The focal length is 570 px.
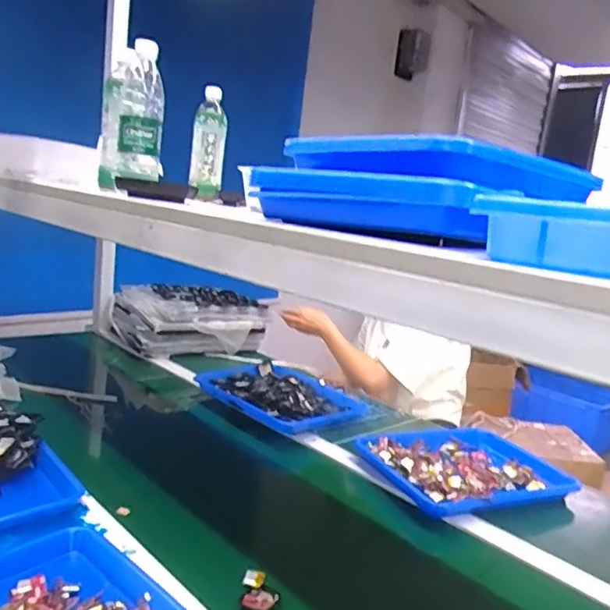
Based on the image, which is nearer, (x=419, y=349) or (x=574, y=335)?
(x=574, y=335)

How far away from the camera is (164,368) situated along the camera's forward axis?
55.20 inches

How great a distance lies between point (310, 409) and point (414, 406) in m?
0.36

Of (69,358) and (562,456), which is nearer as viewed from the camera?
(69,358)

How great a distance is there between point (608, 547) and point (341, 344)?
27.56 inches

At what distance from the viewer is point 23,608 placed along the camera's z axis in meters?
0.55

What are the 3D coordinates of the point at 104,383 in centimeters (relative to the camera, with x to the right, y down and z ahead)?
(-54.8, 21.4, 154.9)

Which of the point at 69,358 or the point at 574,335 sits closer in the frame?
the point at 574,335

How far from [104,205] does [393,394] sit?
2.790 feet

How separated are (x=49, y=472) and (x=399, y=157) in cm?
66.2

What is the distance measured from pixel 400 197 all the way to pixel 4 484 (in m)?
0.66

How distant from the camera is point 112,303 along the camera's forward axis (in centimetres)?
156.1

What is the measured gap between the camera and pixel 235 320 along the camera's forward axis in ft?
4.90

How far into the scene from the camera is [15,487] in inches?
30.58

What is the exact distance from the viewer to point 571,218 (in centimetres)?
35.1

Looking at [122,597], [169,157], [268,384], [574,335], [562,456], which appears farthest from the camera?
[562,456]

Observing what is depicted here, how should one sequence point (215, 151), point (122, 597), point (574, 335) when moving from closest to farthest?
point (574, 335), point (122, 597), point (215, 151)

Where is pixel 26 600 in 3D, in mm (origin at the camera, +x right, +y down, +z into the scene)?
(-272, 289, 555)

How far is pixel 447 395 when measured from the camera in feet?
4.44

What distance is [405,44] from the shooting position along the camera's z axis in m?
2.69

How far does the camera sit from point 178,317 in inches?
54.49

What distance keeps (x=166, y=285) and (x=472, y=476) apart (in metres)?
1.00

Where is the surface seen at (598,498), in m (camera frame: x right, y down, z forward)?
(0.484, 0.318, 0.936)
